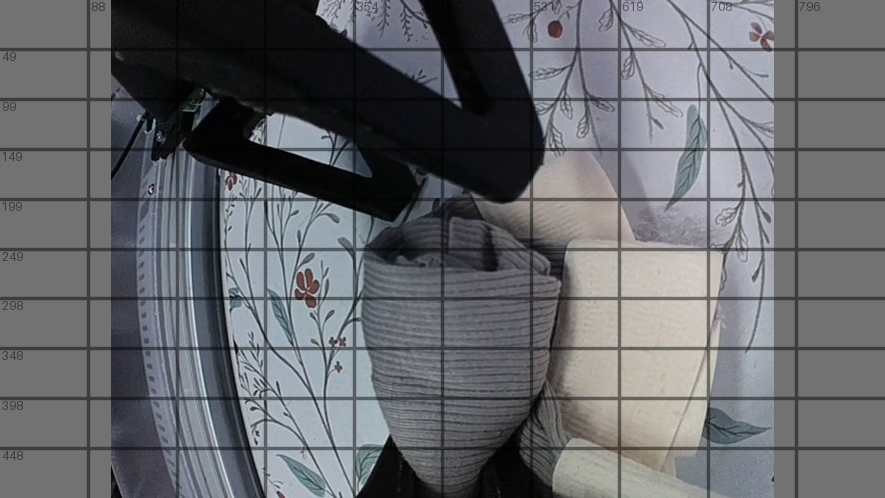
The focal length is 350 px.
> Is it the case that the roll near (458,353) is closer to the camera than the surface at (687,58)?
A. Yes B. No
A
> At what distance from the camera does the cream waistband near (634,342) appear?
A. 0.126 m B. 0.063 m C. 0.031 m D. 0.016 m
B
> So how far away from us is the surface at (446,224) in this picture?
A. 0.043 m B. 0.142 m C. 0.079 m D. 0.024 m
C
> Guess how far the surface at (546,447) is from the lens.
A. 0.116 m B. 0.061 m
B
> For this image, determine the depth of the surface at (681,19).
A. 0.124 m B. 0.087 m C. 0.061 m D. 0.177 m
B
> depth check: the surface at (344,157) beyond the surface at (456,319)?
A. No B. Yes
B
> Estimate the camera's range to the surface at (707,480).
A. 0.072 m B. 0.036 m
A
